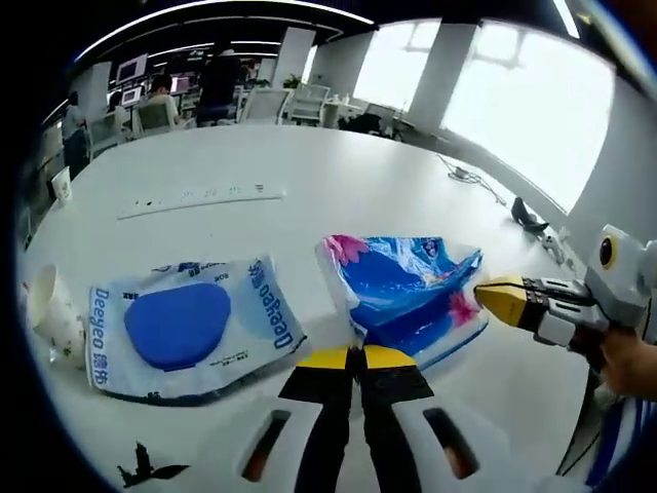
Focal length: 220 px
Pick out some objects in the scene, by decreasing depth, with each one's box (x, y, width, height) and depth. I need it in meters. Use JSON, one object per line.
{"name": "office chair", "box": [287, 84, 44, 41], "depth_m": 2.438}
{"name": "green potted plant", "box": [282, 74, 19, 15], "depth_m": 2.433}
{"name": "office chair", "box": [364, 103, 33, 35], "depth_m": 2.253}
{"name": "office chair", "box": [239, 88, 53, 36], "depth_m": 1.515}
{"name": "white power strip", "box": [117, 184, 168, 36], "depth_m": 0.260}

